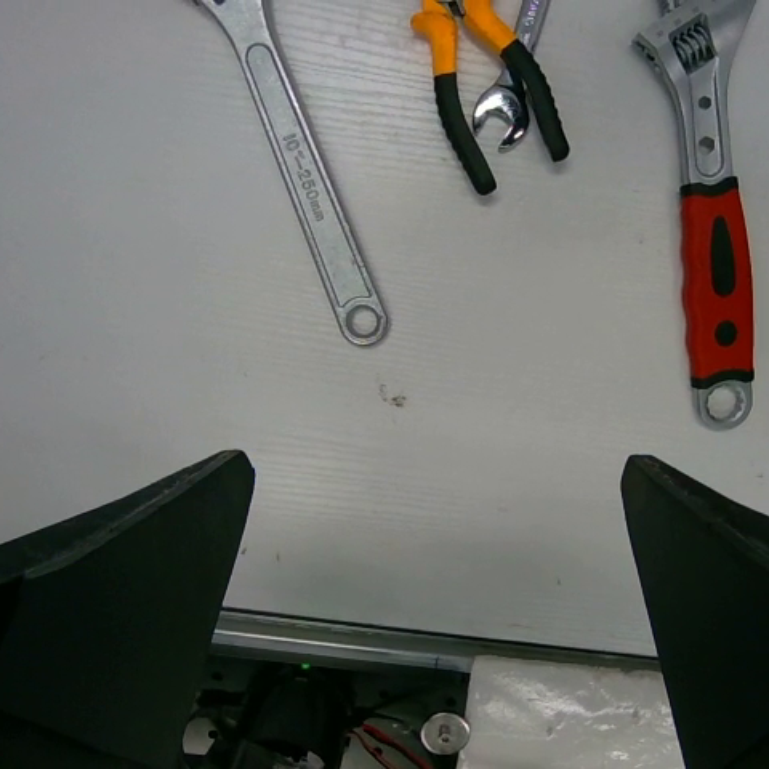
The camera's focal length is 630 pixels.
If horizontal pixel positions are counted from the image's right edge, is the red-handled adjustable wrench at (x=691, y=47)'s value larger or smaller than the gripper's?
smaller

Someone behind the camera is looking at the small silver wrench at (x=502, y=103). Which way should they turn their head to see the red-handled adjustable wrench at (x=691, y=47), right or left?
right

